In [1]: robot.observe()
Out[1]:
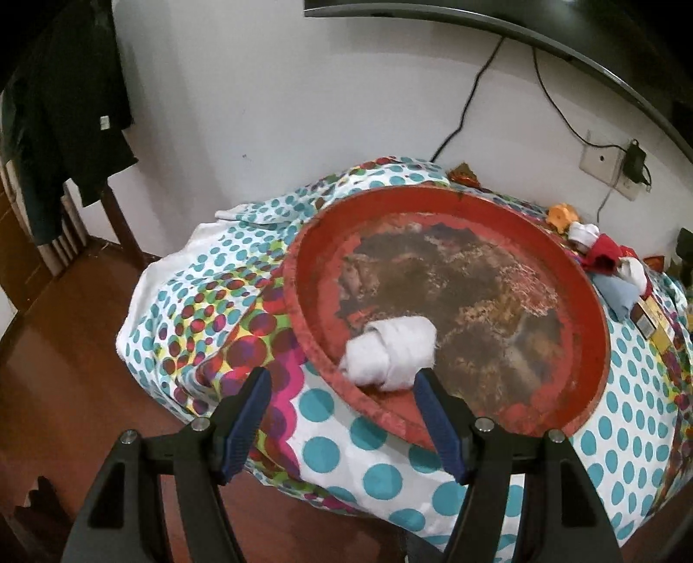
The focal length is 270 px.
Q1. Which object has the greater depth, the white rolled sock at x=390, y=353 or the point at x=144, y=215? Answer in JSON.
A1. {"answer": "point at x=144, y=215"}

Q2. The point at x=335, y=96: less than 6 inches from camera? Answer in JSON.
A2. {"answer": false}

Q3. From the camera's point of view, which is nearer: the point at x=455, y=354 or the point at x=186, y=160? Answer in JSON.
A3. {"answer": "point at x=455, y=354"}

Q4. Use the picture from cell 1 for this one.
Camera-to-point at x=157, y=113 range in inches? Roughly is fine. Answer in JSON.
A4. {"answer_in": 20}

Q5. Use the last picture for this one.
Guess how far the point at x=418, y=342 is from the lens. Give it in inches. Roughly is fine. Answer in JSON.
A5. {"answer_in": 6}

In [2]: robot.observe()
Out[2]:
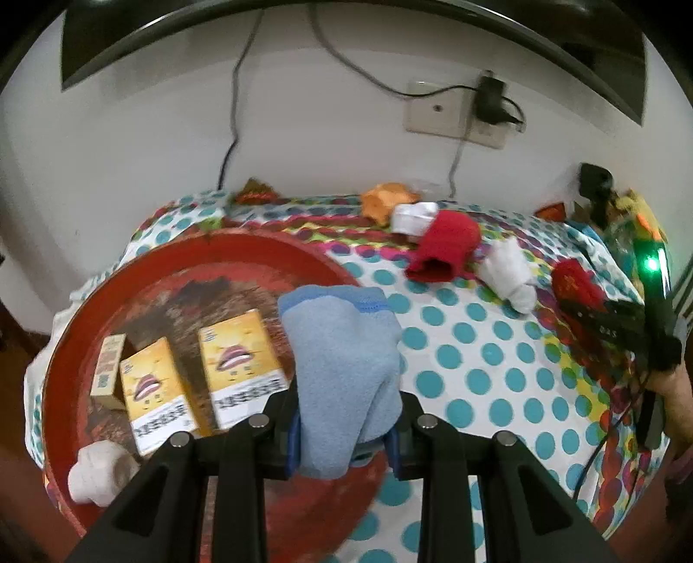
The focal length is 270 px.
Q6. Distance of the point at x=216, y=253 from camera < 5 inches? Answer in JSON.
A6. {"answer": false}

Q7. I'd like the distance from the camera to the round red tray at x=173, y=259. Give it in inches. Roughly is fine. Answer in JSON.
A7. {"answer_in": 10}

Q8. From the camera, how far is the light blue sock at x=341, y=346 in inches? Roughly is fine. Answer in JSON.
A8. {"answer_in": 3}

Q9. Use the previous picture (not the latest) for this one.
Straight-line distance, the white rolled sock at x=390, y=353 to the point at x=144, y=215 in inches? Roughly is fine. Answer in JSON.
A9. {"answer_in": 49}

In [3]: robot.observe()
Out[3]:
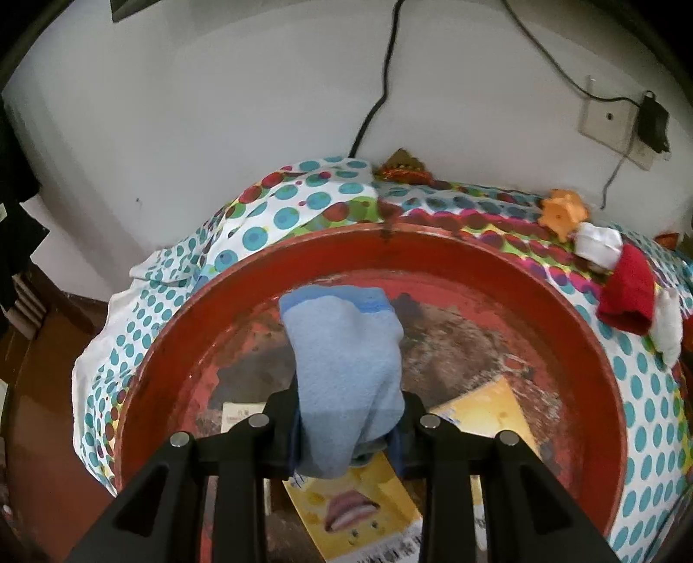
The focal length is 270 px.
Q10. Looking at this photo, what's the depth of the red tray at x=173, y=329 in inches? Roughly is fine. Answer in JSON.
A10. {"answer_in": 6}

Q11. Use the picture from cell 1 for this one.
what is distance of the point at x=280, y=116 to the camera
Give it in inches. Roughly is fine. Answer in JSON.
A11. {"answer_in": 18}

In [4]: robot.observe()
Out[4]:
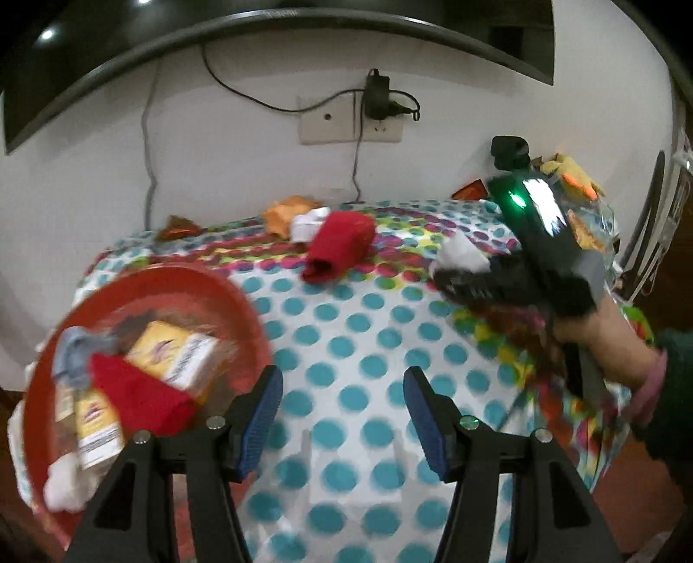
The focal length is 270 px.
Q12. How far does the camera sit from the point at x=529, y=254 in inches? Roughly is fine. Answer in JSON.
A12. {"answer_in": 6}

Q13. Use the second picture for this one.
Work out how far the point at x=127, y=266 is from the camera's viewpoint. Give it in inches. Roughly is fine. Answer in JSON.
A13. {"answer_in": 9}

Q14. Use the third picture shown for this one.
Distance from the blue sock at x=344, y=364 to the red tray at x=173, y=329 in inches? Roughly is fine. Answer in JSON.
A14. {"answer_in": 5}

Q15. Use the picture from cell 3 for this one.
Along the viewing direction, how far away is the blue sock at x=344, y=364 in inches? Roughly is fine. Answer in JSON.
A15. {"answer_in": 3}

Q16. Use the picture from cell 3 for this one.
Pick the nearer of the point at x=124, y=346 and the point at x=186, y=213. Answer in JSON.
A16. {"answer": "point at x=124, y=346"}

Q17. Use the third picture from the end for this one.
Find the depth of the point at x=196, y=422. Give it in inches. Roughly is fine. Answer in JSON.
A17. {"answer_in": 5}

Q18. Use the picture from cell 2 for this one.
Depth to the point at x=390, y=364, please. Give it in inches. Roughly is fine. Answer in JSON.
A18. {"answer_in": 3}

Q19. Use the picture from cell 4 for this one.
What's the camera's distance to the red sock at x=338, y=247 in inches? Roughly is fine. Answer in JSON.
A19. {"answer_in": 10}

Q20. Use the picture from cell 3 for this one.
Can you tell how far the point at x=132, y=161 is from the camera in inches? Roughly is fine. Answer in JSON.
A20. {"answer_in": 13}

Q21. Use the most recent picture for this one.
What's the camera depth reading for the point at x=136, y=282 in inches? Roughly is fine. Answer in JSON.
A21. {"answer_in": 10}

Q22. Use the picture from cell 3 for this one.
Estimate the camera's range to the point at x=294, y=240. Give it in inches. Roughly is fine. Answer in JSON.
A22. {"answer_in": 7}

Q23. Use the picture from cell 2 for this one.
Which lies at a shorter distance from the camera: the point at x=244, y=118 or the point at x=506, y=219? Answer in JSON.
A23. {"answer": "point at x=244, y=118"}

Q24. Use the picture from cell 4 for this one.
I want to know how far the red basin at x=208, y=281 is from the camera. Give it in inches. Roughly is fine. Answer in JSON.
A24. {"answer_in": 10}

